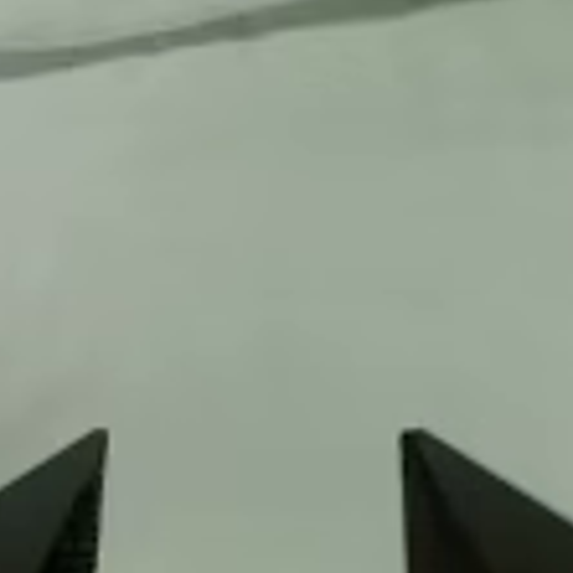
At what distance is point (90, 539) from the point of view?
18.2 cm

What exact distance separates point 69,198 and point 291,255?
79mm

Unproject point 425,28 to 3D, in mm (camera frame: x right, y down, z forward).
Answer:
(33, -60, 275)

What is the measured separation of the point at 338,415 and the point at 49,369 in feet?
0.315

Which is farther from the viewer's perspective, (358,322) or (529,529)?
(358,322)

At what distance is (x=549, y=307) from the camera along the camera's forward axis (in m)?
0.274

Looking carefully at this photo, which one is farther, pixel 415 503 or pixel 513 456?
pixel 513 456

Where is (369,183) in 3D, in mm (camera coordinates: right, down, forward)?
(21, -26, 295)

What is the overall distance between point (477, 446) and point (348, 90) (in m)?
0.093

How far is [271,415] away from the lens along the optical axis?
12.65 inches

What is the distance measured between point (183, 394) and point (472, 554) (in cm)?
18.4

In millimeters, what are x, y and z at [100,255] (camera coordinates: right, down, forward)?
(-55, -9, 348)

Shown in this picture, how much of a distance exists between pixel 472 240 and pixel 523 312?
0.068 ft

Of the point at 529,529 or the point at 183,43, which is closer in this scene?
the point at 529,529

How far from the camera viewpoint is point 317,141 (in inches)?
11.86

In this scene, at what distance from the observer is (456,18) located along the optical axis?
270 mm

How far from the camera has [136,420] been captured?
1.117 ft

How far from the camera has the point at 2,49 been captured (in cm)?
36.0

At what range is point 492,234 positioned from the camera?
278 mm

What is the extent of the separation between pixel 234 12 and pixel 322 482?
126 mm

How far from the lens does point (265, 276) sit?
319 mm
